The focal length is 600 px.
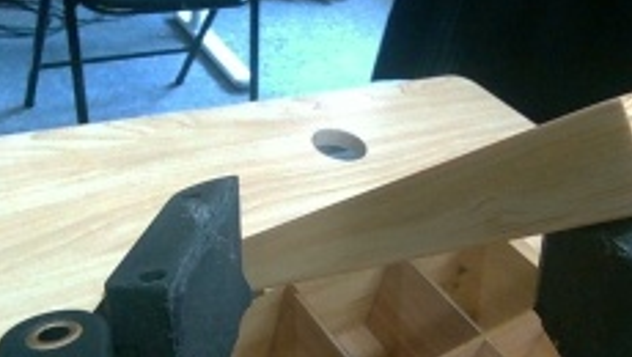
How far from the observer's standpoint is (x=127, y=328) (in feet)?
0.242

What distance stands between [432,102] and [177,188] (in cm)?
31.7

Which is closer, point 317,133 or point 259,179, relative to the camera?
point 259,179

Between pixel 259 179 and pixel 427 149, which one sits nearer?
pixel 259 179

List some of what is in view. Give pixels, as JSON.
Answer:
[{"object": "lid", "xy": [581, 166]}]

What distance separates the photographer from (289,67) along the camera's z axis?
6.393 ft

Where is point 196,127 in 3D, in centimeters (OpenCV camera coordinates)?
(-10.0, -4.2, 50.6)

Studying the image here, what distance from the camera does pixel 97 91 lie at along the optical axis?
159.7cm

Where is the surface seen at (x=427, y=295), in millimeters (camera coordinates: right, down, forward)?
(58, 61, 305)

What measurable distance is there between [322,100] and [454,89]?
7.04 inches

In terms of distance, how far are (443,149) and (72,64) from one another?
88.1 cm

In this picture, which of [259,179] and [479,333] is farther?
[259,179]

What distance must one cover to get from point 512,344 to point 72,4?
3.530 ft

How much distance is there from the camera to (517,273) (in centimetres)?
33.8

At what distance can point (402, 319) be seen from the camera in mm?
325

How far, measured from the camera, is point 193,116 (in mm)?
521

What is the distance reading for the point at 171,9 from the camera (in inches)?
47.50

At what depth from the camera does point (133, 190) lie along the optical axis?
1.396 ft
